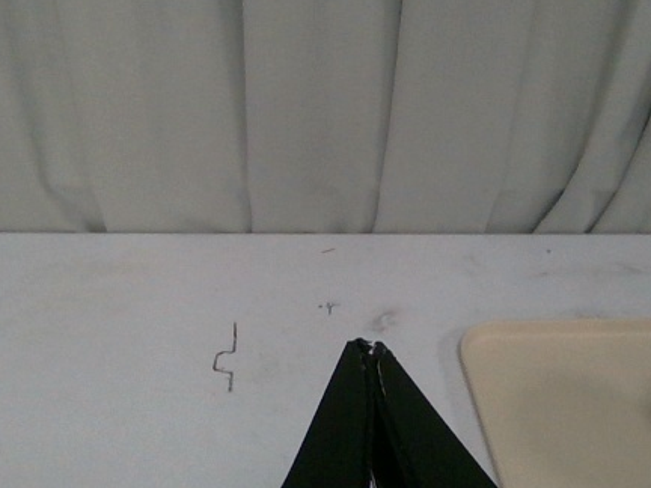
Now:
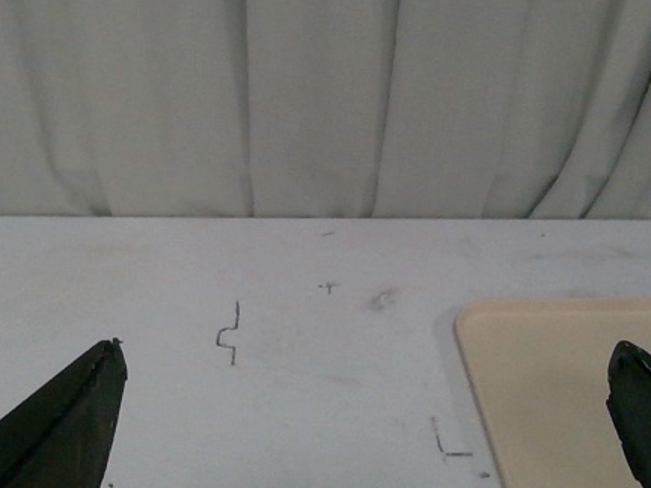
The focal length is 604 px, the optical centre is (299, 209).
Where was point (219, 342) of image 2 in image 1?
[216, 367]
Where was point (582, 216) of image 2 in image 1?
[588, 231]
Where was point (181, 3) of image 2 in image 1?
[176, 17]
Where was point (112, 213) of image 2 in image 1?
[107, 229]
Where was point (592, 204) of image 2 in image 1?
[599, 218]
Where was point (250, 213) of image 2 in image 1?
[249, 229]
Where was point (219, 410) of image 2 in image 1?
[215, 439]
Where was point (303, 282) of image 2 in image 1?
[303, 301]
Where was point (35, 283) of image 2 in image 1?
[27, 304]
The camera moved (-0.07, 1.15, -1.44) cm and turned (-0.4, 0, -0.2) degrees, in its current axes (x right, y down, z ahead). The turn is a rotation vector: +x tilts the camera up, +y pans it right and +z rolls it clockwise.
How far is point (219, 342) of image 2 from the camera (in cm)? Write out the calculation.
In image 1: (216, 367)
Lens distortion: small
Without the rotation = (216, 367) rotated by (0.4, 0, 0.2) degrees = (216, 362)
Shift in y = 362 - 342 = 20 px
Pixels from centre = 362 - 209 = 153 px
Depth = (focal length · move down - pixels from centre · move ahead) / shift = (604 · 1.15 - 153 · (-1.44)) / 20 = (694.6 - (-220.32)) / 20 = 914.92 / 20 = 45.7 cm
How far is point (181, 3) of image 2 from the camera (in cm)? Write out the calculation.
In image 1: (176, 17)
Lens distortion: small
Without the rotation = (176, 17) rotated by (0.4, 0, 0.2) degrees = (176, 12)
Shift in y = 12 - 3 = 9 px, too small to triangulate
Depth by eye ≈ 45.9 cm
